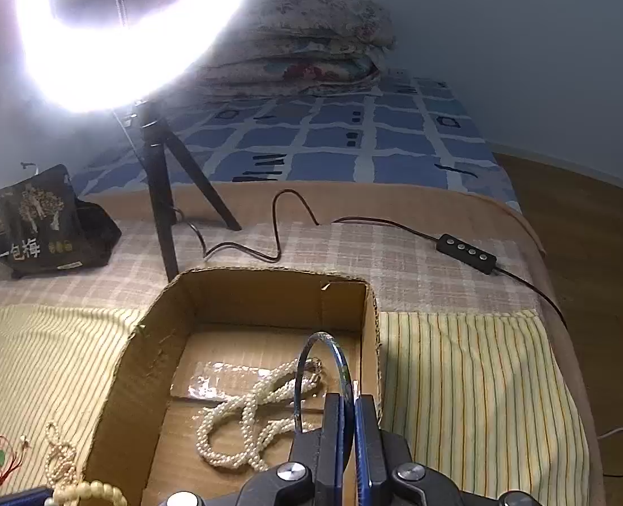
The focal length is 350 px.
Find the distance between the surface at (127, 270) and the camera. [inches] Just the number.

15.5

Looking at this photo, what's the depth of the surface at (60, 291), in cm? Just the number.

37.9

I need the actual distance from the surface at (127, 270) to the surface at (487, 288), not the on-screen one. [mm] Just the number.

418

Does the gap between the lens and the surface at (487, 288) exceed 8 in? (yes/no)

Yes

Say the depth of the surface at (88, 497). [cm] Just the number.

14.1

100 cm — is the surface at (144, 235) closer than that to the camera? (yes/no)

Yes

